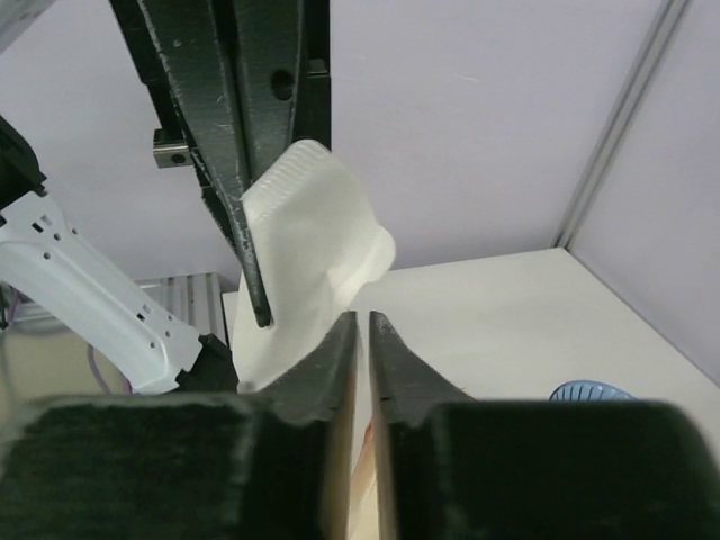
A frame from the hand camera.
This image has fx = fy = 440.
How much depth separates the point at [189, 128] from the point at [99, 218] in m? Answer: Approx. 0.488 m.
How much depth separates the point at [235, 201] from the point at [609, 41] in m? Answer: Approx. 0.560 m.
How much depth separates the point at [479, 415] from the point at [333, 39] in m? Answer: Approx. 0.549 m.
